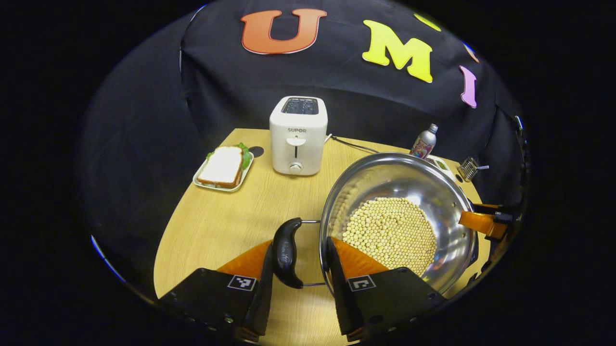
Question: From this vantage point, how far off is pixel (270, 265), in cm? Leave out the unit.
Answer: 10.0

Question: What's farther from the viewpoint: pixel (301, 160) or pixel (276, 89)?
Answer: pixel (276, 89)

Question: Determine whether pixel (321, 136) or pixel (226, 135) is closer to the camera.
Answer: pixel (321, 136)

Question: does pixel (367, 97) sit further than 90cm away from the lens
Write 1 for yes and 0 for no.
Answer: 0

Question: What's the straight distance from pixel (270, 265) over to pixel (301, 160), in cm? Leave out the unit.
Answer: 26.2

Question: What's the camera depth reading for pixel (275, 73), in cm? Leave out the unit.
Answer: 42.3

